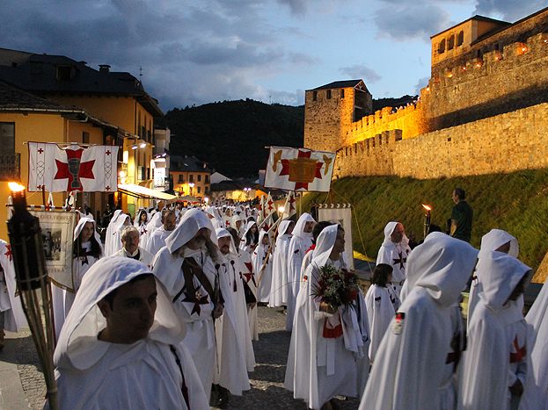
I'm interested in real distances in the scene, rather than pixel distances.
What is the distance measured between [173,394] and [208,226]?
10.7 feet

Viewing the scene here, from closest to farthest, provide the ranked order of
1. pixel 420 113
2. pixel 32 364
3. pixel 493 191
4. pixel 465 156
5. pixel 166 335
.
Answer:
pixel 166 335, pixel 32 364, pixel 493 191, pixel 465 156, pixel 420 113

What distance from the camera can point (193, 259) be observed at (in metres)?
5.79

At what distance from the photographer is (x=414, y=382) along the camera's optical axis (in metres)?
3.53

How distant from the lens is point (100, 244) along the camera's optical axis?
28.9ft

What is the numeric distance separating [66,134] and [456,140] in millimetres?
17204

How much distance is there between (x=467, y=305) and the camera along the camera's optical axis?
4958mm

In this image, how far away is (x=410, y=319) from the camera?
3.53 meters

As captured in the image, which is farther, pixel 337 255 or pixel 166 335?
pixel 337 255

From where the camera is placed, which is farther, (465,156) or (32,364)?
(465,156)

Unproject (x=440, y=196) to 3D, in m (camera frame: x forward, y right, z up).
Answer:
(24.89, 7.05, 0.37)

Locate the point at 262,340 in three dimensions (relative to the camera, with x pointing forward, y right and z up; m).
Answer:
(9.90, -0.19, -2.28)

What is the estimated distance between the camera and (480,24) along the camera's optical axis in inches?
2017

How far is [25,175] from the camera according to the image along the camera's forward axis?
26.0 m

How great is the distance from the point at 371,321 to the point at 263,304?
21.4 feet

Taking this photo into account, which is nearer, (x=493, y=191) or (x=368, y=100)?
(x=493, y=191)

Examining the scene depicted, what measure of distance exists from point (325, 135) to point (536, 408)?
192 feet

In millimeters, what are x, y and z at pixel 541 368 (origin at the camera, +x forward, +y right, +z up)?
(4676, 2134, -1306)

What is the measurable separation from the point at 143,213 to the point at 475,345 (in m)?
17.4

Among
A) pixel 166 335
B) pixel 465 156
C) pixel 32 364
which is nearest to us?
pixel 166 335

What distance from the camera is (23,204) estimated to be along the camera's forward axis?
91.9 inches

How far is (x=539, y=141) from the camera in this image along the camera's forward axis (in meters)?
20.0

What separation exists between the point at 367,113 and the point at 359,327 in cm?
6133
